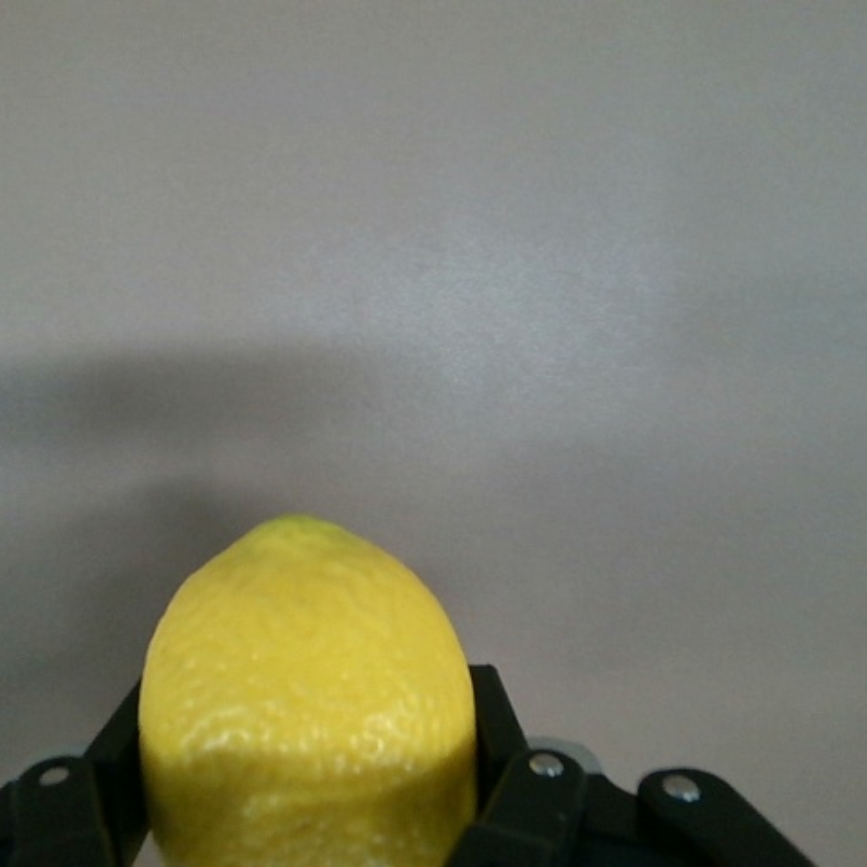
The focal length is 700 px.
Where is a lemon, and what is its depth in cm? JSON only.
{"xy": [309, 708], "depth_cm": 11.3}
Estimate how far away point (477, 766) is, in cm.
13.0
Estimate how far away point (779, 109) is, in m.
0.235
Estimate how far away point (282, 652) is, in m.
0.118
